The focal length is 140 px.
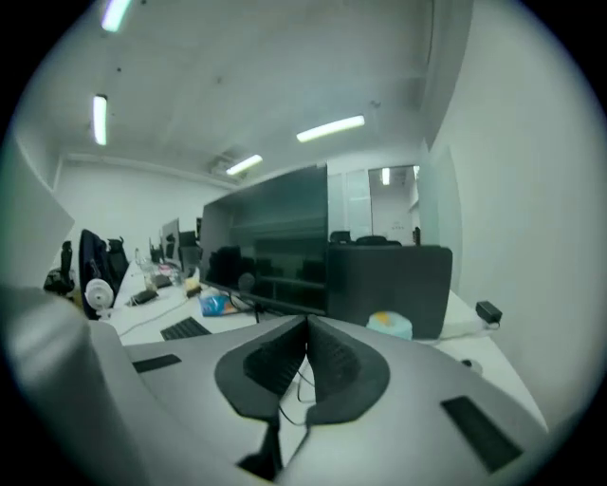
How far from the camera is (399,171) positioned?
2.87 m

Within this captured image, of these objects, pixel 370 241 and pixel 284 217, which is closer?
pixel 284 217

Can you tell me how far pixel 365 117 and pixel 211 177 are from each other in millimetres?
5237

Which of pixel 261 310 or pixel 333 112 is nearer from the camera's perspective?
pixel 261 310

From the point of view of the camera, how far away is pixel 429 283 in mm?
296

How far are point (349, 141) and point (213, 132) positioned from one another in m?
3.59

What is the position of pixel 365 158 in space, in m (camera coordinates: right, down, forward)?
(1.429, -1.990, 2.945)

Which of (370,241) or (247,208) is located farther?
(370,241)

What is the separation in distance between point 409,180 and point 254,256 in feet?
12.79

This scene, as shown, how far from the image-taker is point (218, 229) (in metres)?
0.54

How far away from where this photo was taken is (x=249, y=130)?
312.2cm

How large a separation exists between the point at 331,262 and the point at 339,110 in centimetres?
384.4

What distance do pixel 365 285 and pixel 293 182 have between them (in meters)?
0.35

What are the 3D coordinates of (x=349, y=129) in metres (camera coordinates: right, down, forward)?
(1.135, -2.878, 3.012)

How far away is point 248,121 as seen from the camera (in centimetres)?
279.4

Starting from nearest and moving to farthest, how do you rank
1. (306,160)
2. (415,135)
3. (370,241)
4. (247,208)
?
1. (247,208)
2. (370,241)
3. (415,135)
4. (306,160)

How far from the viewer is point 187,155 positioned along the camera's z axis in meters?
3.48

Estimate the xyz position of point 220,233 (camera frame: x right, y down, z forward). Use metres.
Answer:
(-0.341, -0.038, 0.530)

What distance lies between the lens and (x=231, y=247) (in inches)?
19.18

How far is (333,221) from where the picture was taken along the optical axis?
3402 mm

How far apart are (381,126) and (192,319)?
440.1cm

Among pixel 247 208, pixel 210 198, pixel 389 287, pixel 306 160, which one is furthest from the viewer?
pixel 210 198

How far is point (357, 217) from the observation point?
10.301ft
